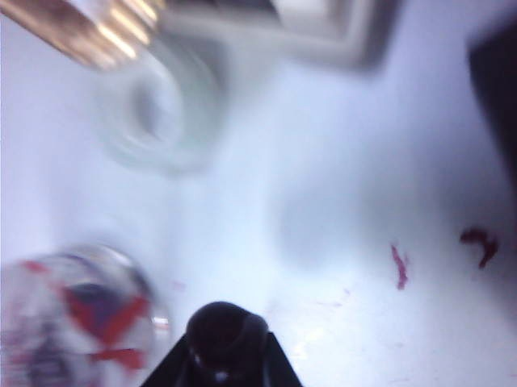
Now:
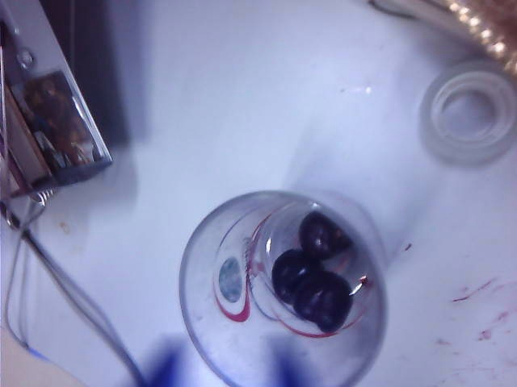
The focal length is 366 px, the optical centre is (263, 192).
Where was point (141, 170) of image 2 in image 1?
out of view
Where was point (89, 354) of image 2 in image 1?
out of view
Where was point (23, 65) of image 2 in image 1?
out of view
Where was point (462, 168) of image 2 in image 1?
[193, 177]
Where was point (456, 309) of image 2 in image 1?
hidden
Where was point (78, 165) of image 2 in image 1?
out of view
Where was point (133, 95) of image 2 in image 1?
out of view
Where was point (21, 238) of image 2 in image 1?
out of view
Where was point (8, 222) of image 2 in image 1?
out of view
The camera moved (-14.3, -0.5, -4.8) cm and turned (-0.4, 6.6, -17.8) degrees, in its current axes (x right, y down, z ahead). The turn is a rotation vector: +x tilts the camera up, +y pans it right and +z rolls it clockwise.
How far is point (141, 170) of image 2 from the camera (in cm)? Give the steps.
Match in image 1: out of view, so can't triangulate
Depth ≈ 25.8 cm
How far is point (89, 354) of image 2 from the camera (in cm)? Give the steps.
Match in image 1: out of view, so can't triangulate
Depth ≈ 28.2 cm
